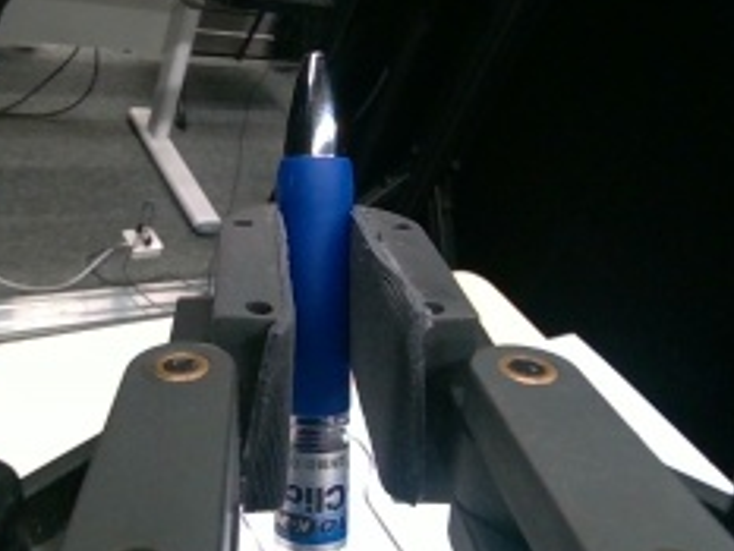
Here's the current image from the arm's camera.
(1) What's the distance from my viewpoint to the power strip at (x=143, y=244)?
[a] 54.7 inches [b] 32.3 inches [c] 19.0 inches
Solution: a
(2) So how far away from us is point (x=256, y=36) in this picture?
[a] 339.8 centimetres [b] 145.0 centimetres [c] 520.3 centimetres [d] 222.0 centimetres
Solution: d
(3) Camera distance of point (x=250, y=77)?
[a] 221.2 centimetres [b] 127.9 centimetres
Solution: a
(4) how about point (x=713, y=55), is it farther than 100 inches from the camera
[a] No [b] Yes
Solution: a
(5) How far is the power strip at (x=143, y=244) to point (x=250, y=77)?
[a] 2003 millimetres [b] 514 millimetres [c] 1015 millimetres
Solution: c
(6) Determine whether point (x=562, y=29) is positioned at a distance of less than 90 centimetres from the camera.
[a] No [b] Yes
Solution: a
